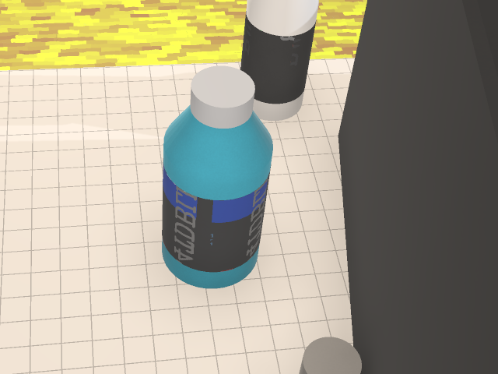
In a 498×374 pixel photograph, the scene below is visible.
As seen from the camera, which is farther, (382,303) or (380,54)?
(380,54)

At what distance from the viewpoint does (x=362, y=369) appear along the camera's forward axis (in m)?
0.435

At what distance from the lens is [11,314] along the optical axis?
1.507 ft

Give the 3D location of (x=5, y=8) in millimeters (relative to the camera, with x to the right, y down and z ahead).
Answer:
(-471, -343, 1696)

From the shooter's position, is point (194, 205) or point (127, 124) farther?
point (127, 124)

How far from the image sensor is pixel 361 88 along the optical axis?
19.49 inches

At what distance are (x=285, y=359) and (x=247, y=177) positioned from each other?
0.101 meters

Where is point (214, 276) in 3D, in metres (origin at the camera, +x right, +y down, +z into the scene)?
(-0.019, 0.048, 0.473)

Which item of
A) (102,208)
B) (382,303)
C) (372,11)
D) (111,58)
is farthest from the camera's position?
(111,58)

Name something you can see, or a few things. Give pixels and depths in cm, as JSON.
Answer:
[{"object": "bottle", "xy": [215, 181], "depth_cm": 41.9}]

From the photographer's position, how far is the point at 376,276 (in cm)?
41.6

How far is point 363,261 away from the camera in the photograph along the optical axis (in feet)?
1.479

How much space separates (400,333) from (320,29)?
142.6 cm

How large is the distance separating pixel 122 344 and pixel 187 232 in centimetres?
6.6

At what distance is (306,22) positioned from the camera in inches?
20.70

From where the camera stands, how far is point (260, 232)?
0.475m

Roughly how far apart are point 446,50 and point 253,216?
6.42 inches

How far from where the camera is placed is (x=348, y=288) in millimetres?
489
